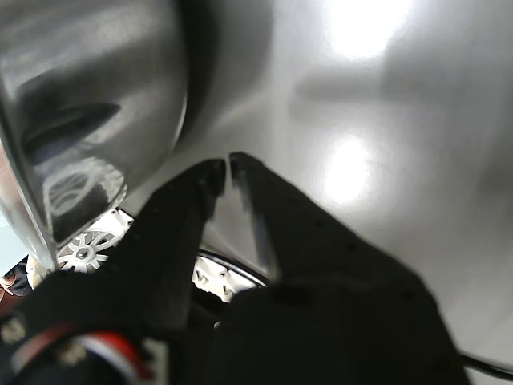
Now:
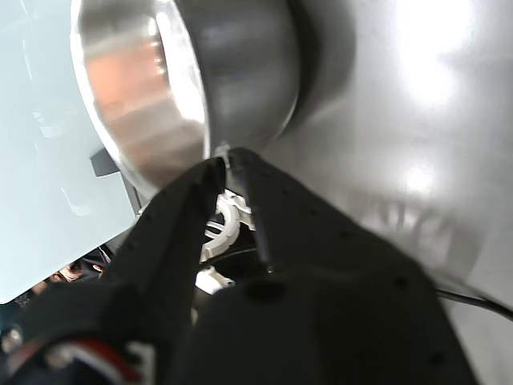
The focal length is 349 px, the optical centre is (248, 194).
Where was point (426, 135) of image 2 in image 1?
[382, 163]
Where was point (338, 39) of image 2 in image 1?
[245, 19]
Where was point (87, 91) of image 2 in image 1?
out of view
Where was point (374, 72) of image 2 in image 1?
[302, 68]
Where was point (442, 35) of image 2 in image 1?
[422, 12]
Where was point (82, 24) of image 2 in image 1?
out of view
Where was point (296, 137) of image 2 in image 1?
[194, 156]
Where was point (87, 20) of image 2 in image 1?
out of view
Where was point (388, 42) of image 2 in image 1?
[326, 22]
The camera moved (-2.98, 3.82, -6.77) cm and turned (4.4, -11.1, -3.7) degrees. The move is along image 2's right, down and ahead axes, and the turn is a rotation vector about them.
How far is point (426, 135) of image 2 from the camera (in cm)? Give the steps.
In image 1: (382, 163)
Lens distortion: too large to triangulate
Depth by eye ≈ 18.8 cm
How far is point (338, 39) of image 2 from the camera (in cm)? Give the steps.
In image 1: (245, 19)
Lens distortion: too large to triangulate
Depth by eye ≈ 19.8 cm
